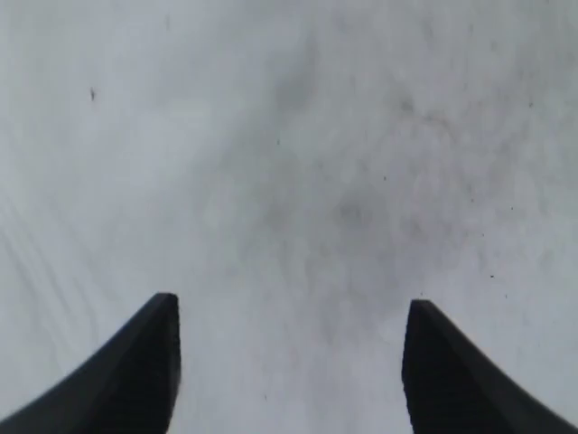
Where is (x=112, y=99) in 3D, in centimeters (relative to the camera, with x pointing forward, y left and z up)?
(23.6, 9.3, 5.2)

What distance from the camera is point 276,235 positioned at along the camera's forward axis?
24.4 centimetres

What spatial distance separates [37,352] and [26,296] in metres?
0.031

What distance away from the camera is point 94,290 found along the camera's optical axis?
0.788 ft

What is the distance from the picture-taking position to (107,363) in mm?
85

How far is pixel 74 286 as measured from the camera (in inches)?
9.43

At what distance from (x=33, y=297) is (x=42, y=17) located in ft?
0.478

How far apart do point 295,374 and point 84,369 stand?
0.602 feet

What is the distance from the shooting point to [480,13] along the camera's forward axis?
24.2 cm

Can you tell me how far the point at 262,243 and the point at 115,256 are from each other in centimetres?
7.9

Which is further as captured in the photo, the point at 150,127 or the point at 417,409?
the point at 150,127

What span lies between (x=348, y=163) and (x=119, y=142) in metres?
0.123

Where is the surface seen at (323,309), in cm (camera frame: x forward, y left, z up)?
(24.8, -1.9, -6.2)

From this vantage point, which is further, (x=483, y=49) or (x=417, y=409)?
(x=483, y=49)

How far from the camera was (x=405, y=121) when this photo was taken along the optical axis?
0.805 ft

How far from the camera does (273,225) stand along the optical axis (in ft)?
0.800

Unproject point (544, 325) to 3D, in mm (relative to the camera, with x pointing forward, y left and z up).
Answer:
(253, -143, -72)

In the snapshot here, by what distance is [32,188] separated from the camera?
0.775ft

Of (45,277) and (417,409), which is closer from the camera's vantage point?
(417,409)

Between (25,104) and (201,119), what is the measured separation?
90 mm

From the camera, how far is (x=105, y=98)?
9.29 inches
